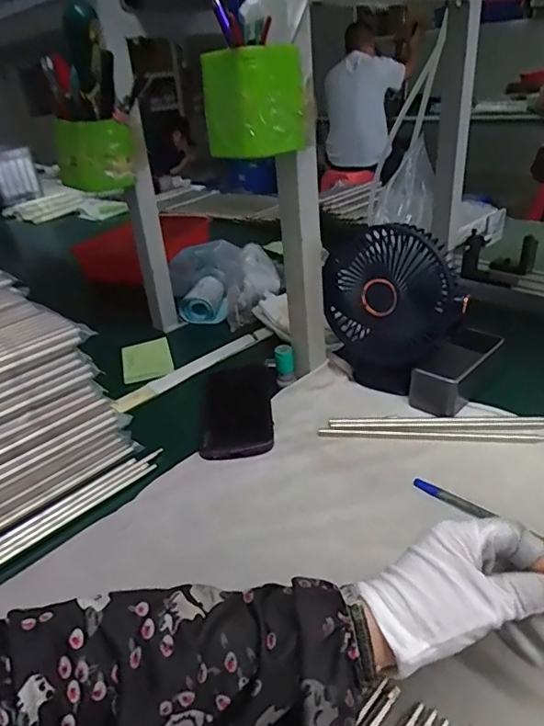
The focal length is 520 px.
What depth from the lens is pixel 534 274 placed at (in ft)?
2.696

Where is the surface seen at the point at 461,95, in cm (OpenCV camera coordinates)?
(25.6, -36.1, 70.4)

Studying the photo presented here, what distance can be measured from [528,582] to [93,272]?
3.667 ft

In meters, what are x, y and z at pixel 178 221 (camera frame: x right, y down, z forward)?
(-0.211, -0.321, 1.181)

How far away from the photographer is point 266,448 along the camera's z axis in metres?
0.543

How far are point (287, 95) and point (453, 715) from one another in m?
0.466

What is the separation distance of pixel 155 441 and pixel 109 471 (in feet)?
0.195

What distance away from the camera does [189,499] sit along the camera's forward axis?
1.579 ft

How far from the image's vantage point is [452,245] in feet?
2.639

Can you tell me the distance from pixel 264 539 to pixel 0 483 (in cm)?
24.1

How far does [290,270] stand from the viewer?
57.5cm

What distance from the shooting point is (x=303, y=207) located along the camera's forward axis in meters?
0.533

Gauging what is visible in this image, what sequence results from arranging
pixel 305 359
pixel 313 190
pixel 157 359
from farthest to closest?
1. pixel 157 359
2. pixel 305 359
3. pixel 313 190

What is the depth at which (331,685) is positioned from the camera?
259 mm

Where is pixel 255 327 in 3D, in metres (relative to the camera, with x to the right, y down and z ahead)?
(-0.027, -0.055, 0.816)

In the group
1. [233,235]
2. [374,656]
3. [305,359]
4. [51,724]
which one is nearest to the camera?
[51,724]

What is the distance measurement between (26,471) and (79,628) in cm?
26.1

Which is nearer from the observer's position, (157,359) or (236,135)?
(236,135)

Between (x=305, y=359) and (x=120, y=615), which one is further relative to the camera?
(x=305, y=359)

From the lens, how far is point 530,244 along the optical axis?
0.811 meters

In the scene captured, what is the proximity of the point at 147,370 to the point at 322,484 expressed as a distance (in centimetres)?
32.5

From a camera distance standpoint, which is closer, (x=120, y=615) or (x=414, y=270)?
(x=120, y=615)

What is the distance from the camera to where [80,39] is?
0.566 meters
